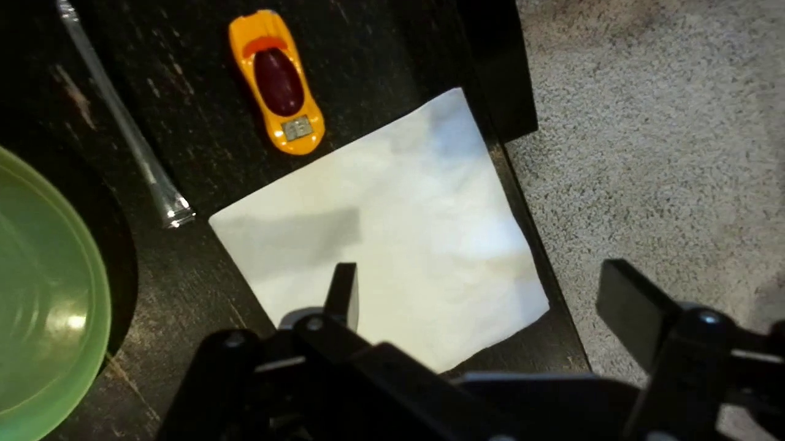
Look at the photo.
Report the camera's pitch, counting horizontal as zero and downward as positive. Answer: 74 degrees
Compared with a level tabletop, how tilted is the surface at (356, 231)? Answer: 1 degree
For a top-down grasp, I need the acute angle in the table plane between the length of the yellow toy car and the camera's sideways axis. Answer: 69 degrees
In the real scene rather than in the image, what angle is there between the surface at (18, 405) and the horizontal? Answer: 16 degrees
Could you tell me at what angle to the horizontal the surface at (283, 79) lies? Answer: 5 degrees
